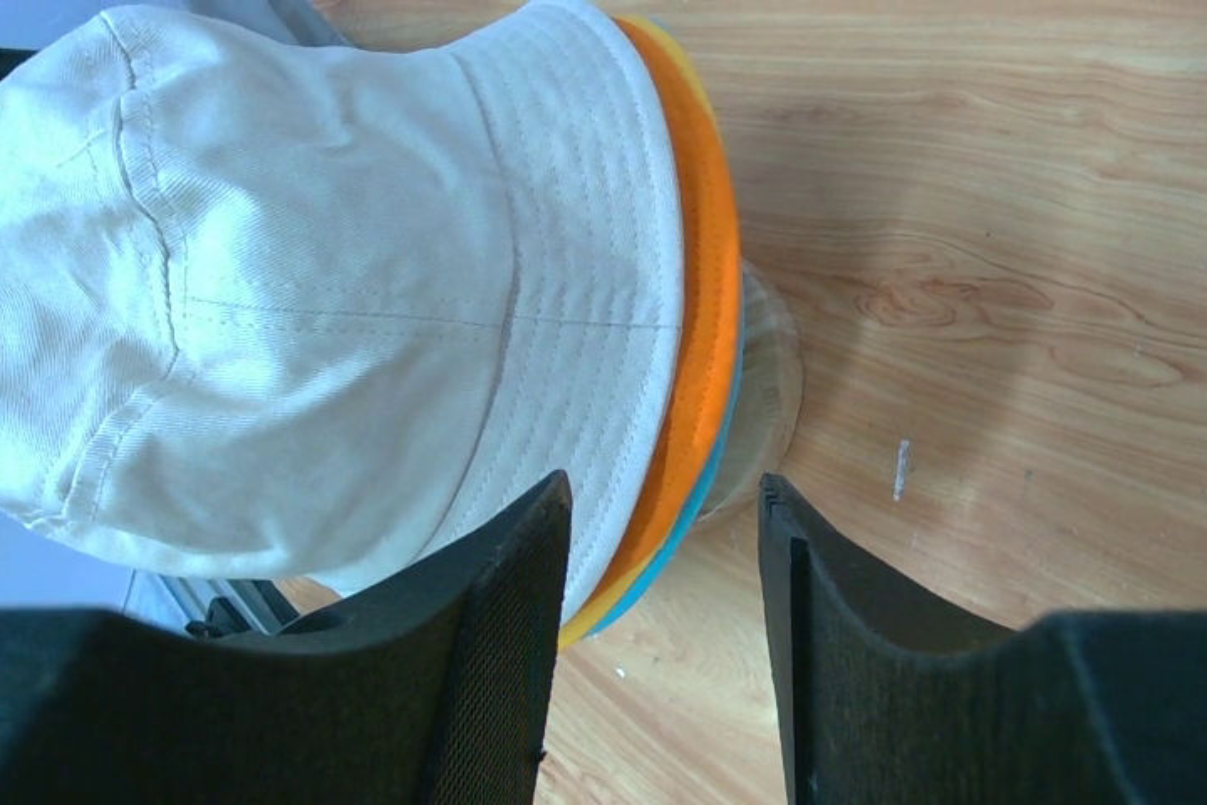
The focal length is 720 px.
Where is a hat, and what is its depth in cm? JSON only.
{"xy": [339, 242], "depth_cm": 16.5}
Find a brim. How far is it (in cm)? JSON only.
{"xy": [552, 66], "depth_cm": 21.0}
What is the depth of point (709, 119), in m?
0.219
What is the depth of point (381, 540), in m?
0.204
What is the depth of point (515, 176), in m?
0.195
